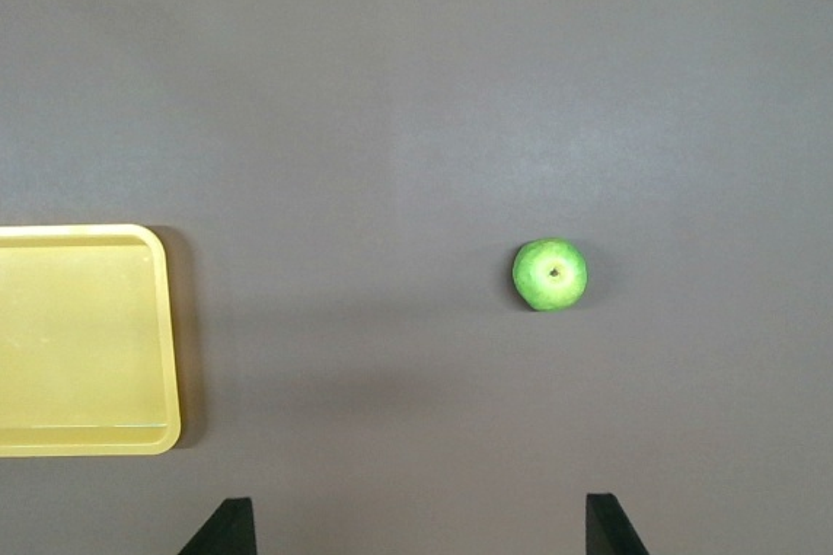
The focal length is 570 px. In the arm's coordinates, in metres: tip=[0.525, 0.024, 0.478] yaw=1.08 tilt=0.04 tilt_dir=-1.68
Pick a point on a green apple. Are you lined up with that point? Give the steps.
Green apple: at (549, 268)
Where the gripper would land: (461, 297)
Gap right in the picture: about 0.092 m
Gap up in the picture: about 0.036 m
Picture right, in the arm's axes = (cos(yaw), sin(yaw)) = (cos(1.08), sin(1.08)) = (0.471, 0.882)
Picture up, in the arm's axes = (-sin(yaw), cos(yaw)) = (-0.882, 0.471)
Move = gap right * picture right + gap up * picture up = 0.092 * (0.471, 0.882) + 0.036 * (-0.882, 0.471) = (0.012, 0.098) m
Target = tip + move = (0.525, 0.024) + (0.012, 0.098) = (0.537, 0.122) m
Length of the move = sqrt(0.012^2 + 0.098^2) = 0.099 m
Lined up (within 0.02 m)? 0.099 >= 0.02, so no
